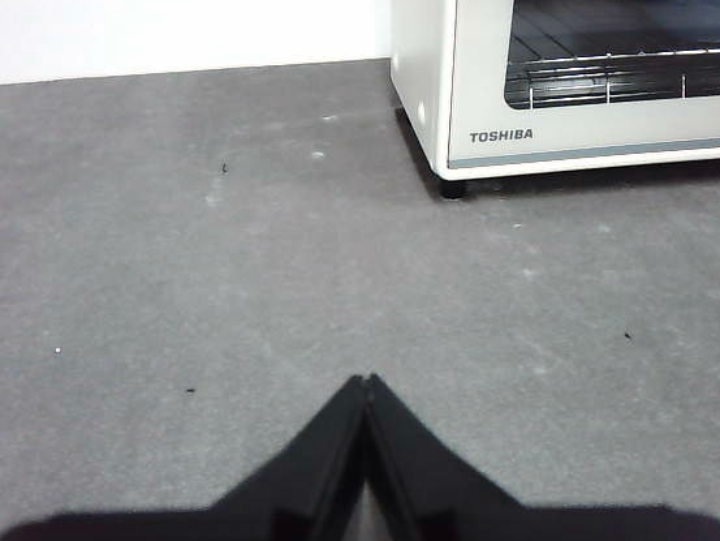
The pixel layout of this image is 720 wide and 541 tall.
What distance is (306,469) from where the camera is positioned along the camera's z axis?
0.09 m

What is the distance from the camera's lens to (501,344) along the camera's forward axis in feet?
0.97

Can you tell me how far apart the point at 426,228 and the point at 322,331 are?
0.12 meters

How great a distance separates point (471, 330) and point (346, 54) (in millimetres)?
485

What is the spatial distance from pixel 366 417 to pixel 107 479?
0.579 feet

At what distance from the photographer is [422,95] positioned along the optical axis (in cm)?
41.3

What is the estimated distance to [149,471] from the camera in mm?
242

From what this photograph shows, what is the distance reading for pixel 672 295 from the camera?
0.32 m

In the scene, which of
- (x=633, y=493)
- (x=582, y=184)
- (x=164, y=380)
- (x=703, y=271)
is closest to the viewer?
(x=633, y=493)

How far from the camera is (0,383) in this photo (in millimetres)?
285

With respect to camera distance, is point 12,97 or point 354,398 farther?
point 12,97

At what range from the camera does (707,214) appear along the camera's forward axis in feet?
1.28

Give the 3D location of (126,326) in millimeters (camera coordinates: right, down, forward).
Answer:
(-124, 30, 316)

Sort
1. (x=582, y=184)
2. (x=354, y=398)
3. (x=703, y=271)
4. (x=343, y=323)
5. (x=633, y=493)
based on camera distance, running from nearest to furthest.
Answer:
(x=354, y=398) < (x=633, y=493) < (x=343, y=323) < (x=703, y=271) < (x=582, y=184)

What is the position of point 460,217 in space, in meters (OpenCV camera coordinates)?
(0.068, -0.036, 0.400)

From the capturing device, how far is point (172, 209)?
42.0 cm

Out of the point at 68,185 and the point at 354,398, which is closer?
the point at 354,398

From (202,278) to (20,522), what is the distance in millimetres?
159

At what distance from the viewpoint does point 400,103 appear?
574mm

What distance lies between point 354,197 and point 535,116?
13.4 cm

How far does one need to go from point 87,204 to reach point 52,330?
0.14 meters

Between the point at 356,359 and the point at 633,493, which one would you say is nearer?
the point at 633,493

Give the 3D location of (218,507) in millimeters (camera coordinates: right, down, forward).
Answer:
(-19, 31, 78)
